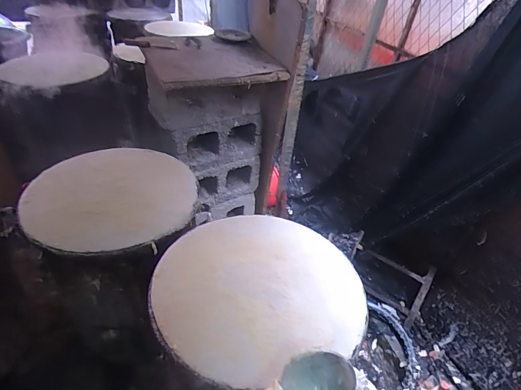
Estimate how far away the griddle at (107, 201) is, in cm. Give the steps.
Edge pixels: (18, 217), (197, 187)
True size ≈ 43.5 cm
Size in the image = √((197 - 18)² + (217 - 187)²) = 181 px
Focal length ≈ 330 px
Distance from the camera = focal length · true size / size in the image = 330 · 43.5 / 181 = 79.3 cm
